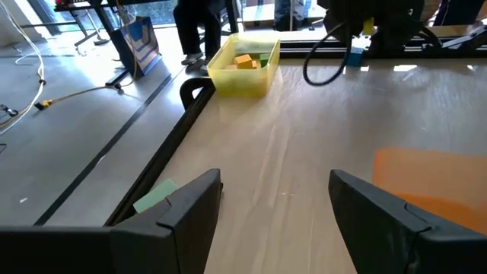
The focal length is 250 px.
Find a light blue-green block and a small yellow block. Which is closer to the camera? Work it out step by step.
Light blue-green block: pixel (168, 183), depth ≈ 36.1 cm
Small yellow block: pixel (242, 60), depth ≈ 52.2 cm
Depths: 36.1 < 52.2
Closer: light blue-green block
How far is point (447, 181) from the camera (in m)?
0.29
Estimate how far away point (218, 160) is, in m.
0.40
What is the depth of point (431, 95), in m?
0.43
